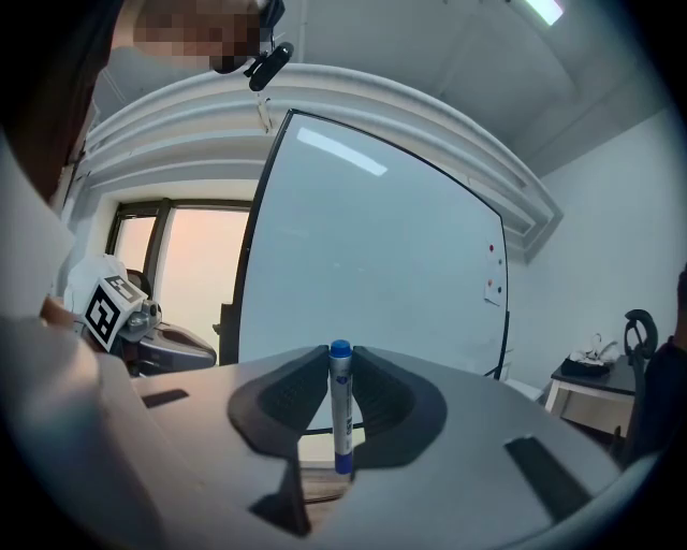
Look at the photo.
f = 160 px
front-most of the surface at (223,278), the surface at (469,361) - The surface at (469,361)
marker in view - Yes
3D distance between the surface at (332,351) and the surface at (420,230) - 19.4 inches
